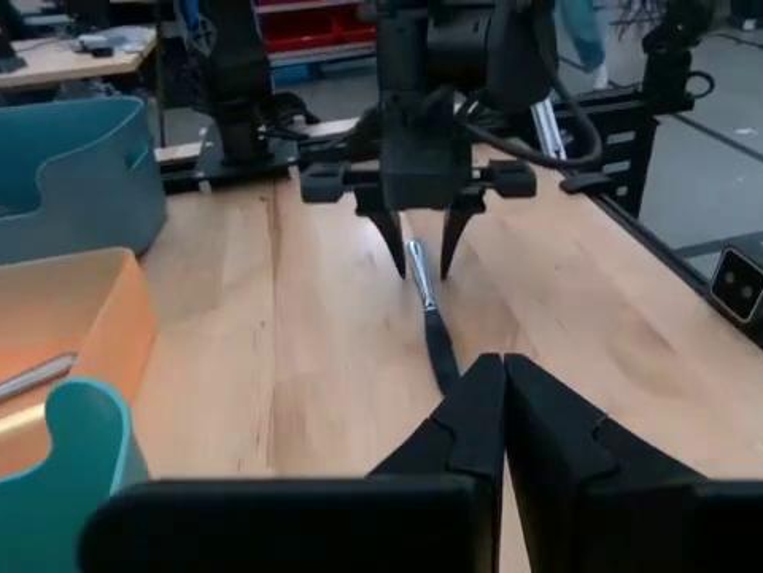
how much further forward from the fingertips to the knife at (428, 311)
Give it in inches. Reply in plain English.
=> The knife at (428, 311): 11.6 inches.
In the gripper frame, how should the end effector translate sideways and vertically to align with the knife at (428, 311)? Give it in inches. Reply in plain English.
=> You'd move 1.4 inches to the left and 4.1 inches down.
